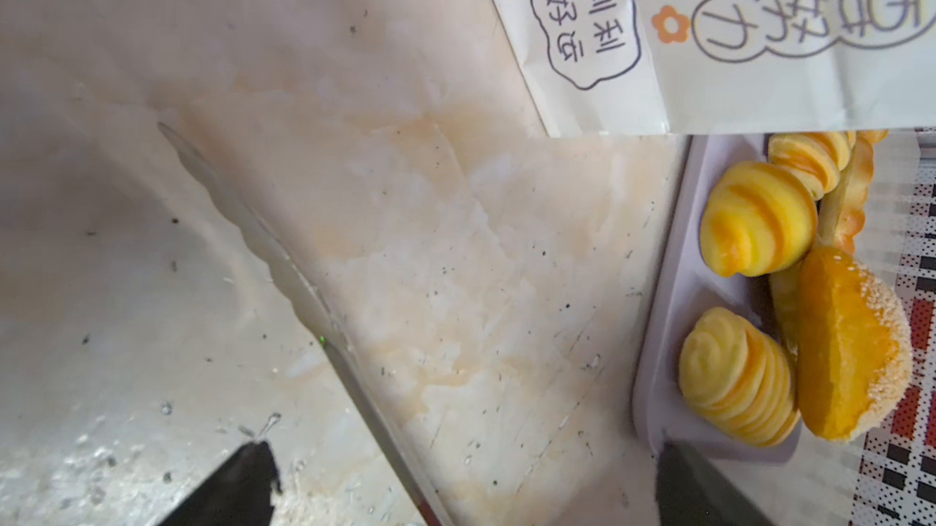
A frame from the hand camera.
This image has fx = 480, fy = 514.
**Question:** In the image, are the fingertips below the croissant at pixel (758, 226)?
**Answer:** Yes.

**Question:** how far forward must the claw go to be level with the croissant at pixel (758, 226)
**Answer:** Roughly 19.0 centimetres.

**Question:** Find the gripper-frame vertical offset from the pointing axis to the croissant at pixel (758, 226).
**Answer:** Shift 5.9 centimetres down.

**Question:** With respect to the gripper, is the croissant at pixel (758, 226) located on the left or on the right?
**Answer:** Right, I think.

